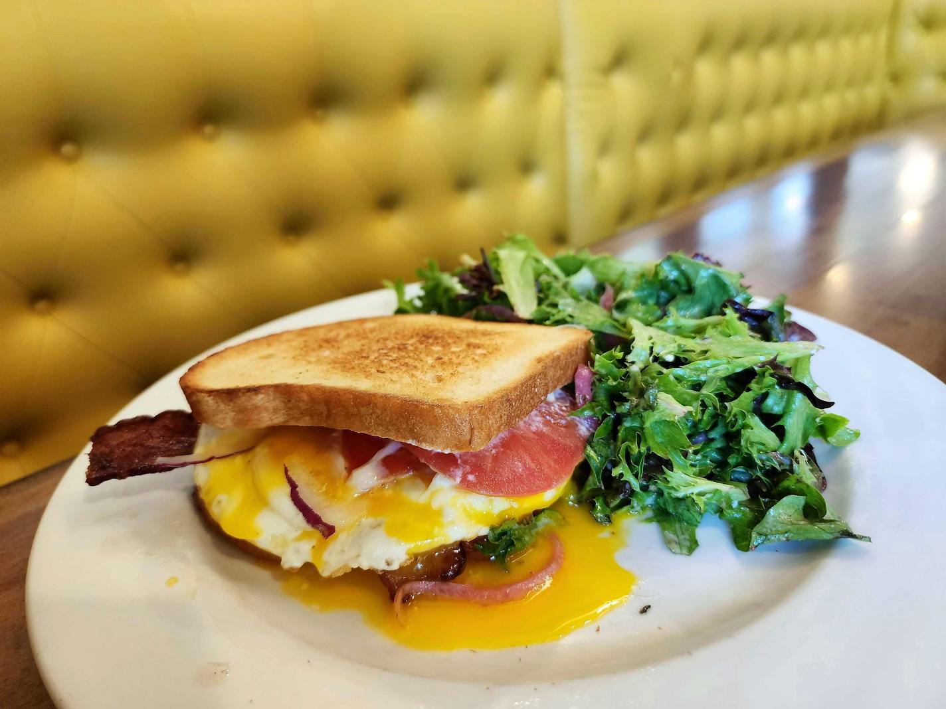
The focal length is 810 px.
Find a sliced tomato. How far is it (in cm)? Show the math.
Pixel: (520, 455)
Opposite edges: (435, 470), (590, 430)
Apparent span = √((590 - 435)² + (470 - 430)²) = 160 px
Actual span ≈ 4.6 cm
Distance = focal length × actual span / apparent span = 810 × 4.6 / 160 = 23.3 cm
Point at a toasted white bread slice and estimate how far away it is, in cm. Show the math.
Pixel: (390, 377)
Opposite edges: (181, 386), (586, 360)
Apparent span = √((586 - 181)² + (386 - 360)²) = 406 px
Actual span ≈ 12.0 cm
Distance = focal length × actual span / apparent span = 810 × 12.0 / 406 = 23.9 cm
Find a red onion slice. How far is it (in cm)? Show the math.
Pixel: (485, 591)
Opposite edges: (394, 604), (561, 566)
Apparent span = √((561 - 394)² + (604 - 566)²) = 171 px
Actual span ≈ 4.6 cm
Distance = focal length × actual span / apparent span = 810 × 4.6 / 171 = 21.8 cm
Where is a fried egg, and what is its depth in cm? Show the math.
Pixel: (339, 502)
Opposite edges: (194, 476), (549, 505)
Apparent span = √((549 - 194)² + (505 - 476)²) = 356 px
Actual span ≈ 9.9 cm
Distance = focal length × actual span / apparent span = 810 × 9.9 / 356 = 22.5 cm
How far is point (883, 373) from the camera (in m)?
0.25
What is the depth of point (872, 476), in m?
0.22
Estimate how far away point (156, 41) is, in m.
0.32
